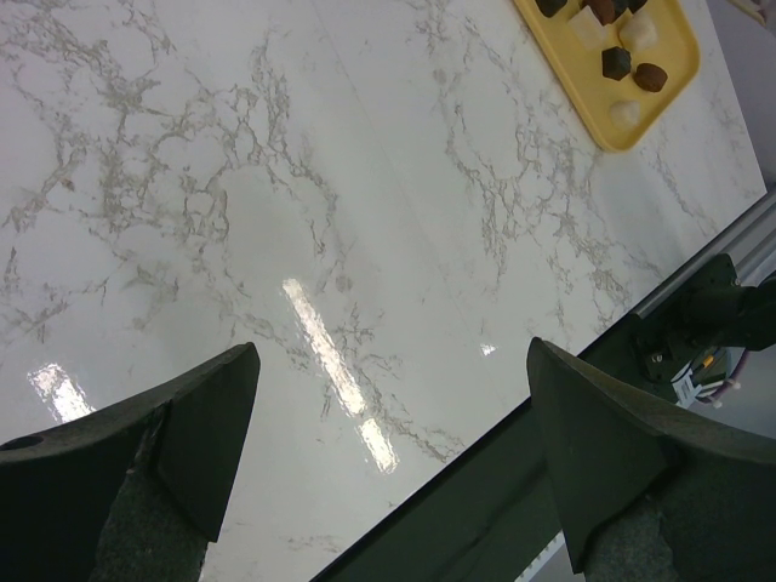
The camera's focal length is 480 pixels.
Sideways, where's the yellow tray seen at (591, 91) compared to the fingertips? 7.9 in to the right
Teleop check — nudging the hand 10 in forward, would it still be short of the yellow tray seen at (591, 91)? Return a boolean. true
